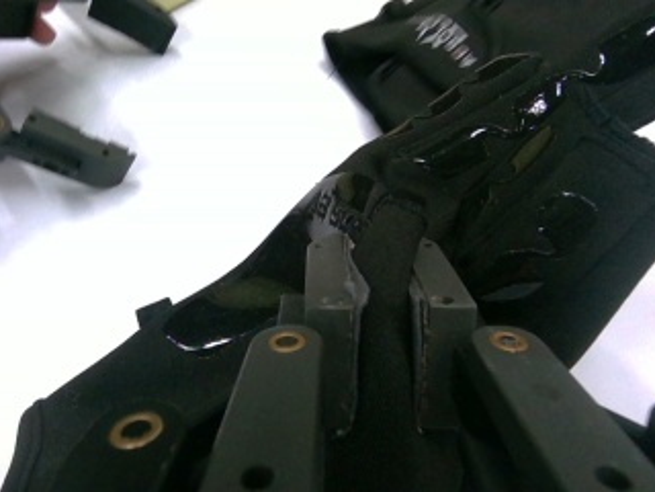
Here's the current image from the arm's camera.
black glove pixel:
[533, 206]
